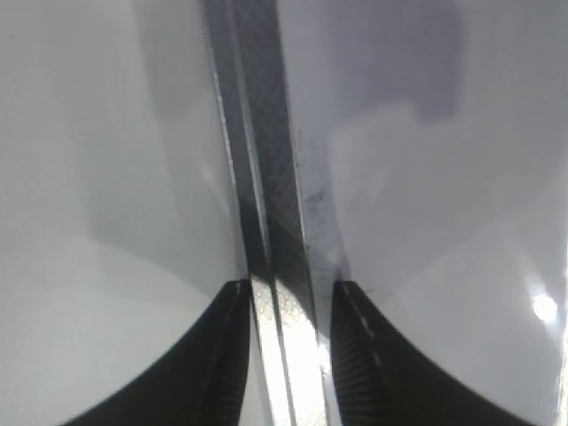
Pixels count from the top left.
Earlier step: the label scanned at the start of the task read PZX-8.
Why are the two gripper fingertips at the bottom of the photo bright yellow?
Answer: They aren't yellow; the fingertips are black.
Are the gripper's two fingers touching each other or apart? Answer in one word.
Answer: Apart
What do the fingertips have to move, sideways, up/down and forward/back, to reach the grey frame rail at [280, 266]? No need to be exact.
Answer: 0 centimeters to the left / 1 centimeter up / 1 centimeter forward
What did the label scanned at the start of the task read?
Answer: PZX-8
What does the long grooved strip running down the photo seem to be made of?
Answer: Metal
